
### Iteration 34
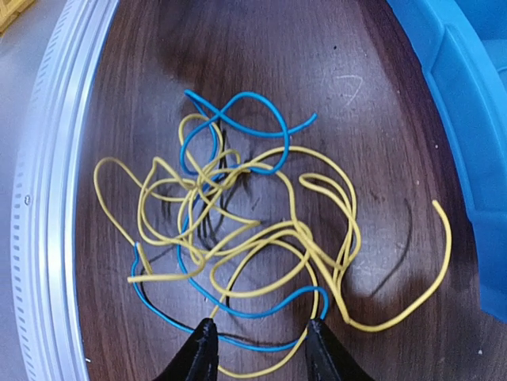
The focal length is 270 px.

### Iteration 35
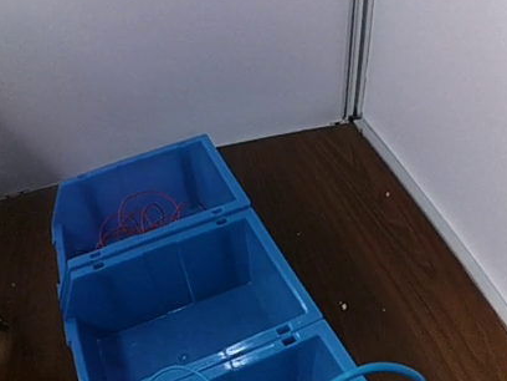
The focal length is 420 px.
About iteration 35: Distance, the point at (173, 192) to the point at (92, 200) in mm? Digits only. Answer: 112
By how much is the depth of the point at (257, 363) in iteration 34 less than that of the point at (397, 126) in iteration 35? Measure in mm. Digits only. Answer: 552
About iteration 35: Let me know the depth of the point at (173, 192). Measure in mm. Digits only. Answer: 573
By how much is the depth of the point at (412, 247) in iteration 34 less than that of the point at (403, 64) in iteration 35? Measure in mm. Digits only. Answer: 503
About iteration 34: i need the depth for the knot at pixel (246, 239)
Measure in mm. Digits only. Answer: 138
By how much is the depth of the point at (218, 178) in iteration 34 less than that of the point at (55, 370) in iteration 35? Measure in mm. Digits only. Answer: 284
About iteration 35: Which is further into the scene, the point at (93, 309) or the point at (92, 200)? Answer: point at (92, 200)
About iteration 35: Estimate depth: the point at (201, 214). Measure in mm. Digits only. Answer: 439
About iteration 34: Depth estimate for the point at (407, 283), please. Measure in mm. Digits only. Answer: 112
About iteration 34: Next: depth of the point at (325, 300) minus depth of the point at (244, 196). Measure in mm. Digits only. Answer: -21
